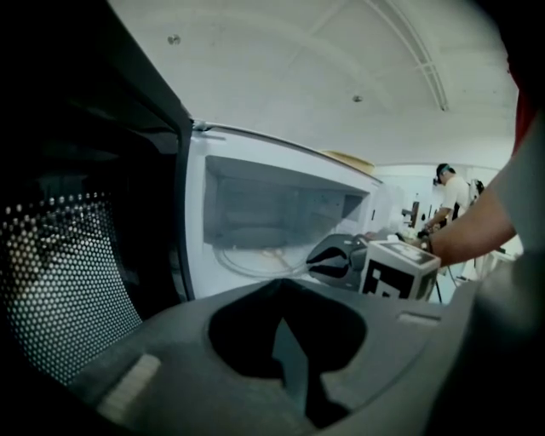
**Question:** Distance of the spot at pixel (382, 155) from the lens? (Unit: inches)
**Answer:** 108.5 in

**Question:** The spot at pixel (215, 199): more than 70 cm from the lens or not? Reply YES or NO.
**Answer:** NO

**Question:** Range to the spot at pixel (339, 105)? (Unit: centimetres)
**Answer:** 253.0 cm

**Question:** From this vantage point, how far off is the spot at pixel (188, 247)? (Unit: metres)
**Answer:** 0.116 m

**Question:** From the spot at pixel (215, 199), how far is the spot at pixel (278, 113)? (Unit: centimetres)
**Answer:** 418.9 cm

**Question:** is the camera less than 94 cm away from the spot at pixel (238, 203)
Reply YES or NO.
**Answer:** YES

